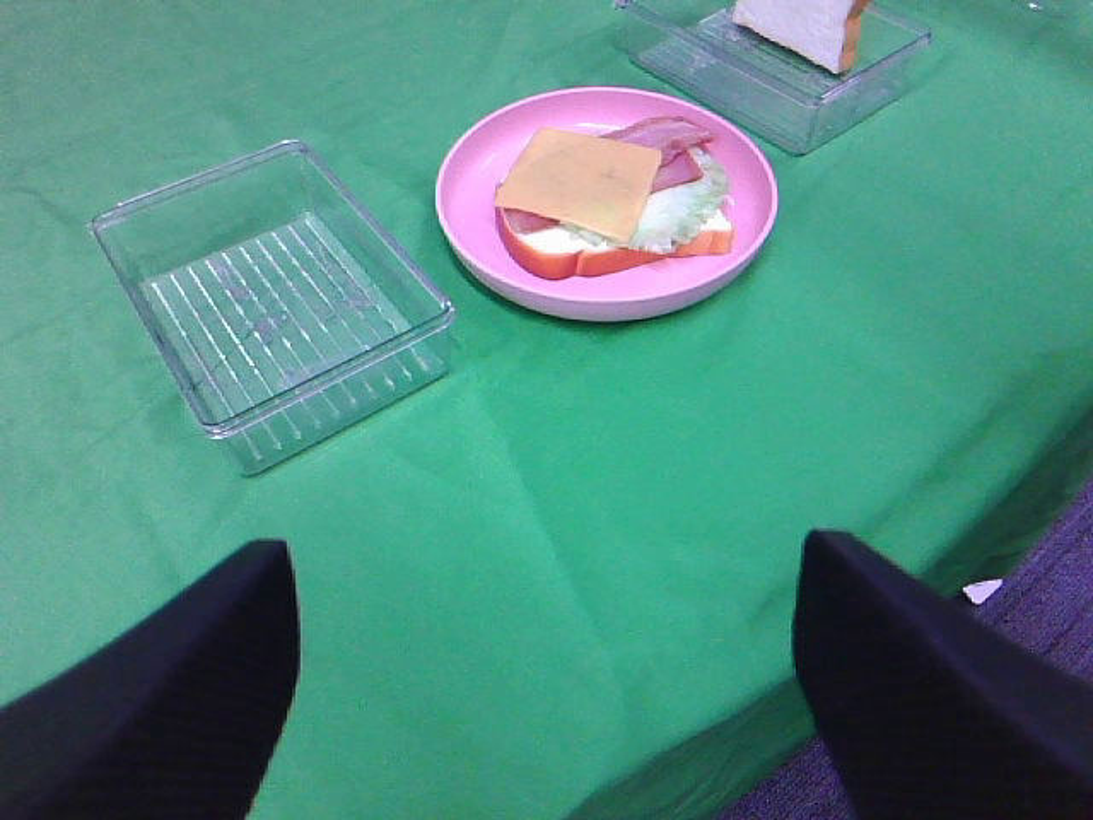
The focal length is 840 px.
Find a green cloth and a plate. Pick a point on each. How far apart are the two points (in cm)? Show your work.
Green cloth: pixel (543, 554), depth ≈ 39.5 cm
Plate: pixel (654, 289), depth ≈ 49.6 cm
Difference across the image ≈ 14.9 cm
Depth difference = 49.6 - 39.5 = 10.1 cm
Total distance = √(difference across the image² + depth difference²) = √(14.9² + 10.1²) = 18.0 cm
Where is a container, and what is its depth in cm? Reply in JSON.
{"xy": [294, 323], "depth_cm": 49.4}
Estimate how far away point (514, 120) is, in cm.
57.7
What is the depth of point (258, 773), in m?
0.106
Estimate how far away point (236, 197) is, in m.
0.526
